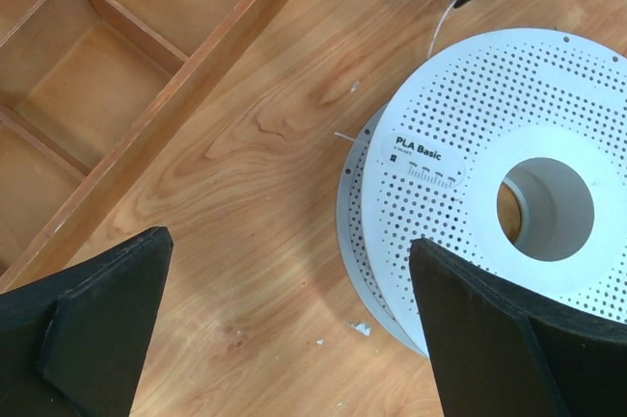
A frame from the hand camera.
Measured sideways from the fingers, the position of the white perforated plastic spool at (526,99) is 12.5 cm right.
The white perforated plastic spool at (526,99) has a depth from the camera of 22.2 cm.
